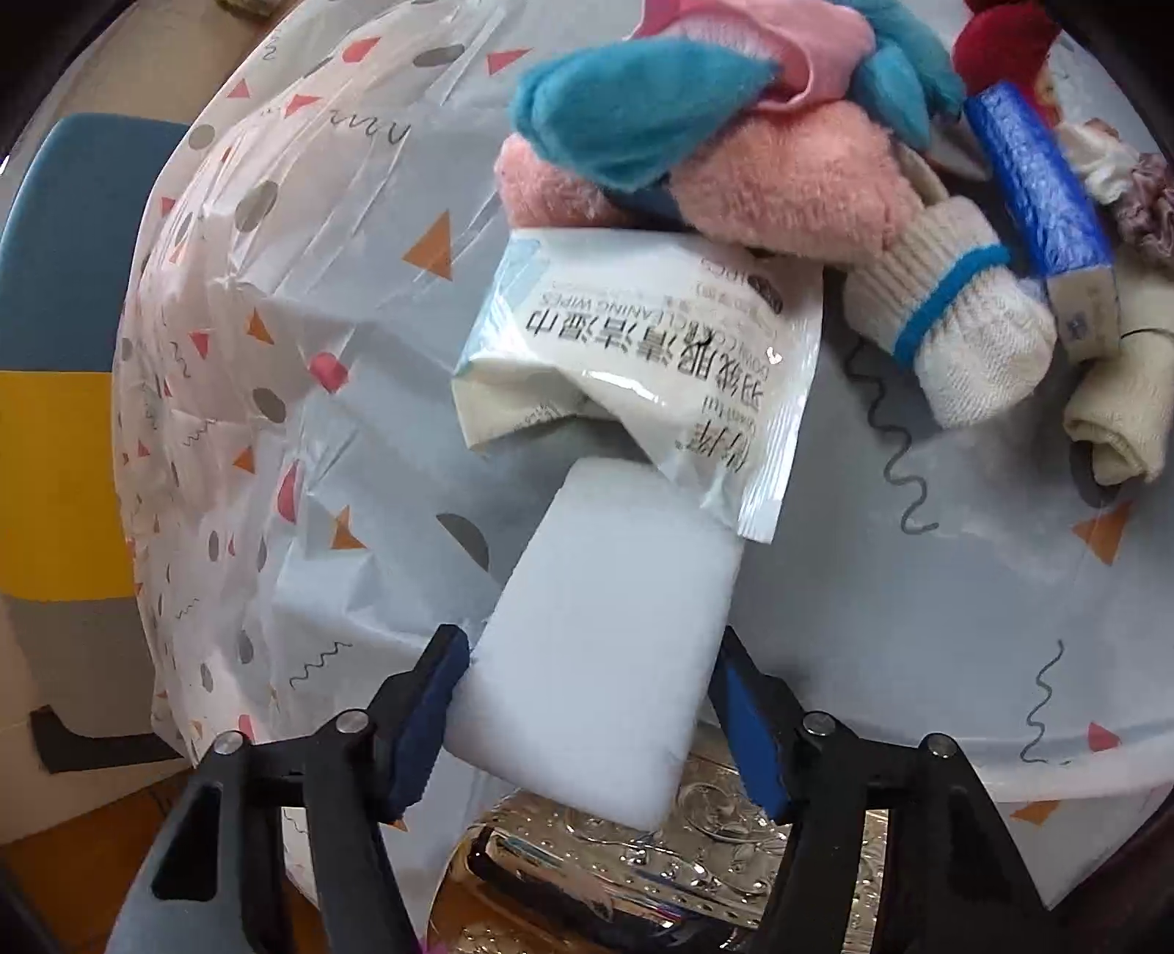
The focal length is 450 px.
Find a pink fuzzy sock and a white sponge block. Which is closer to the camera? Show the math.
Pink fuzzy sock: at (813, 183), depth ≈ 6.7 cm
White sponge block: at (577, 700), depth ≈ 9.0 cm
Compare the depths: 6.7 < 9.0
Answer: pink fuzzy sock
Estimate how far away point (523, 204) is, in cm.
12.0
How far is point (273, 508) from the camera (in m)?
0.235
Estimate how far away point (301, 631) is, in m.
0.214
